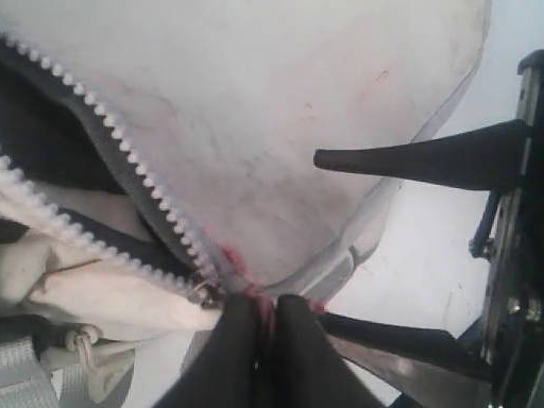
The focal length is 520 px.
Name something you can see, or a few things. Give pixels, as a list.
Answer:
- zip slider [206, 295]
- teeth [87, 98]

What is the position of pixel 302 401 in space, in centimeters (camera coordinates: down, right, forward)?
(2.8, 0.4, 7.7)

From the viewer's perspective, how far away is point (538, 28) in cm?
59.8

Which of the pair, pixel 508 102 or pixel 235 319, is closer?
pixel 235 319

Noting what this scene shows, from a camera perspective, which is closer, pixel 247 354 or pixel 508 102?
pixel 247 354

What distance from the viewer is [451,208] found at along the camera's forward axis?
53.0 cm

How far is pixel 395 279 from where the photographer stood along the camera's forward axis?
0.481m

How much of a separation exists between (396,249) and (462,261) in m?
0.111

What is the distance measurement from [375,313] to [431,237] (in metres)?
0.100

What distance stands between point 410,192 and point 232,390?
1.409 ft

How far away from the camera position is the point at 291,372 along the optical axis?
85 millimetres

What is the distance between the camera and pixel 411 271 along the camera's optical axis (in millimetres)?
496

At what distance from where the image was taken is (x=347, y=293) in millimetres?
445

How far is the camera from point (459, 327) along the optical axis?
55.5cm

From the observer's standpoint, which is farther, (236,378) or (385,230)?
(385,230)

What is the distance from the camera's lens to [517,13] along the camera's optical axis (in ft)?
1.868

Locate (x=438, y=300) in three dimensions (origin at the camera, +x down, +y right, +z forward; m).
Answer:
(0.095, 0.164, 0.527)

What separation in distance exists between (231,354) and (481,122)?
1.691ft
